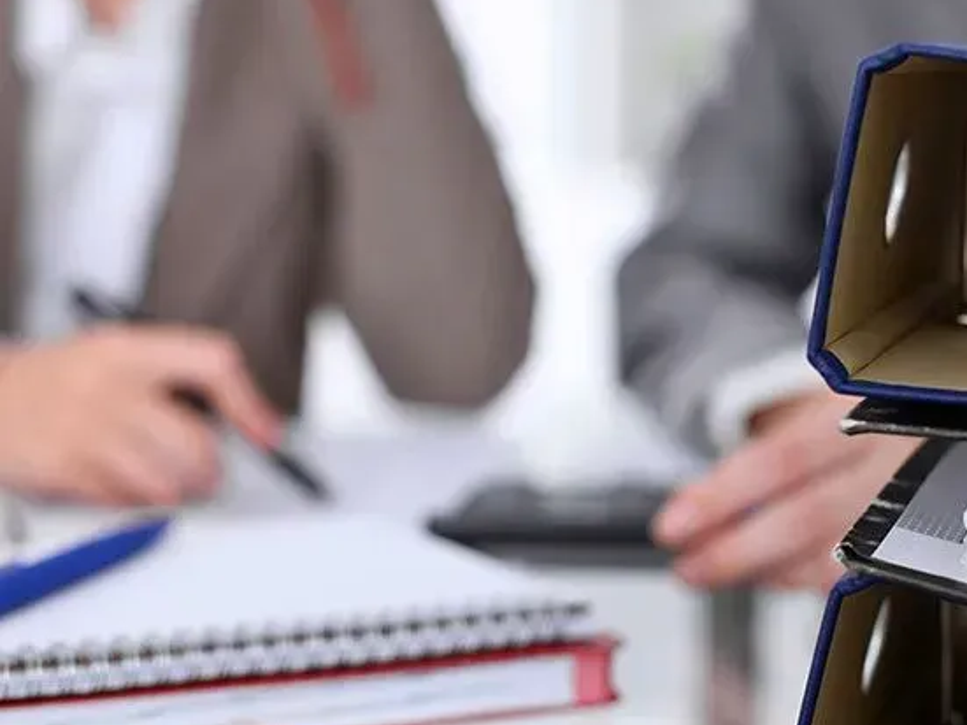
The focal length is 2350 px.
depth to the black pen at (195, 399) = 0.934 meters
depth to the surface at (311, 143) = 1.087 meters
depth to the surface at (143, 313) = 1.090 meters
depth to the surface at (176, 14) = 1.085 meters
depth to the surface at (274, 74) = 1.085 meters
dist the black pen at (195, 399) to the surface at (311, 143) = 0.192 meters
